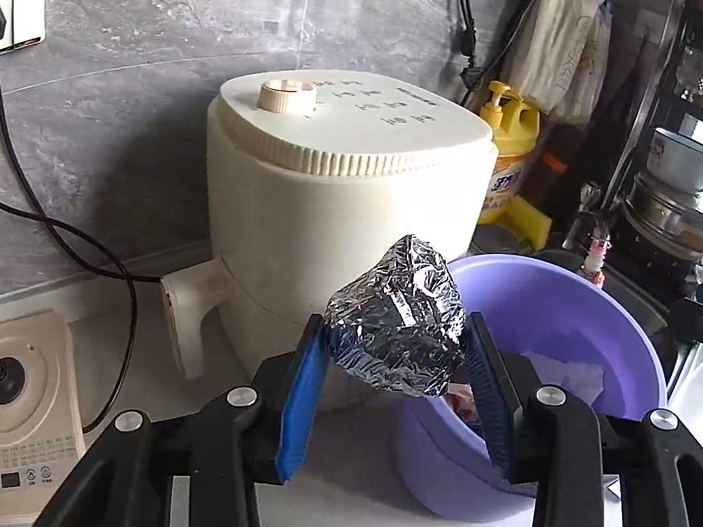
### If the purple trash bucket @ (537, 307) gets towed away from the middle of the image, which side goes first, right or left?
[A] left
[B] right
[B]

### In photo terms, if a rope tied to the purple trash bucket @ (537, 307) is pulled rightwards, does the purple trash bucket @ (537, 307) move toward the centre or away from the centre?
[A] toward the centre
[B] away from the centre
[B]

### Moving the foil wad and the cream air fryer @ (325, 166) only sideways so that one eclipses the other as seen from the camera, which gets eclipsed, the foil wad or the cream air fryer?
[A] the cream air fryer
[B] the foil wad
[A]

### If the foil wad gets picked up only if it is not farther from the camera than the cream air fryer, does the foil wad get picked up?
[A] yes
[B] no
[A]

